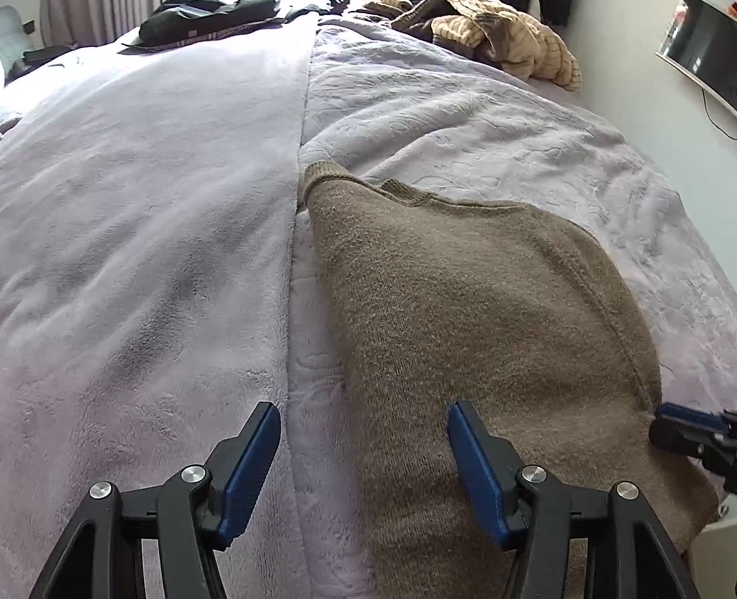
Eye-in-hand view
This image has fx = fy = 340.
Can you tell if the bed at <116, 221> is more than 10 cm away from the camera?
Yes
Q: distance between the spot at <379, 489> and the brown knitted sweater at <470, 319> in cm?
About 8.3 cm
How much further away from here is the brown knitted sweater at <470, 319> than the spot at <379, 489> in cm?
About 4.0 cm
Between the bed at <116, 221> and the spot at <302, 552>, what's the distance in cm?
About 25.0 cm
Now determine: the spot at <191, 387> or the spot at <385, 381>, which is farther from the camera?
The spot at <191, 387>
